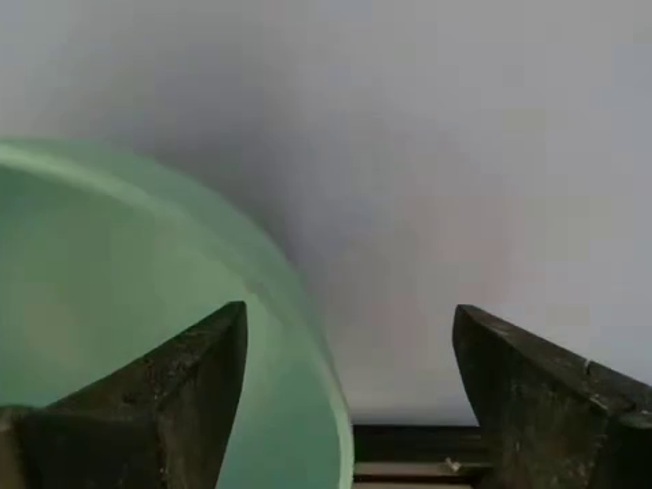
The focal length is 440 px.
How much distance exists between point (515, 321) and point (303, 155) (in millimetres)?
100

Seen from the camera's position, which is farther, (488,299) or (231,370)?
(488,299)

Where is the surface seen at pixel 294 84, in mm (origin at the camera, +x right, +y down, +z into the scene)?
(-10, -50, 138)

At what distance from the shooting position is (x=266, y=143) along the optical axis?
14.9cm

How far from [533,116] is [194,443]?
0.422 ft

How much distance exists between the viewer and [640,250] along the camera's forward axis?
0.152m

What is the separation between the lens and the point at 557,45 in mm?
127

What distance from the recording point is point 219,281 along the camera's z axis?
0.165m

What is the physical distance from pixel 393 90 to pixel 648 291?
4.55 inches

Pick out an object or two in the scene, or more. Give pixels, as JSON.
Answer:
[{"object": "bowl", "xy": [76, 272]}]

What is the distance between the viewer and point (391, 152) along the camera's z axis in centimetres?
14.4

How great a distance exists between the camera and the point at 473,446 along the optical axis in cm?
18.3

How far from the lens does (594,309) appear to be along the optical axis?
16.2 centimetres

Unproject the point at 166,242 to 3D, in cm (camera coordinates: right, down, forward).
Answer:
(-6.0, -0.1, 16.1)

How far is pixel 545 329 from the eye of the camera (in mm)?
168

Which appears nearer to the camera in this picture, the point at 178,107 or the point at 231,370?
the point at 231,370

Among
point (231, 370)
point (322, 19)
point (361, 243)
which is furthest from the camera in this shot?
point (361, 243)

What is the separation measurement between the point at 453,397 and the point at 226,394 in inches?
4.96
